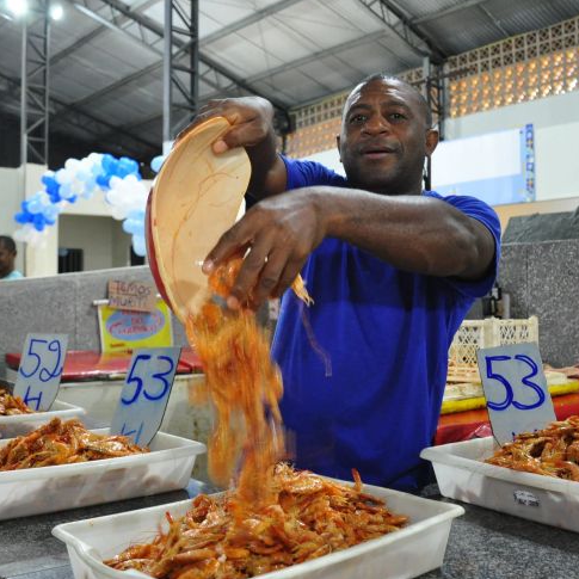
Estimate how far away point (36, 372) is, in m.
2.039
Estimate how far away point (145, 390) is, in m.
1.552
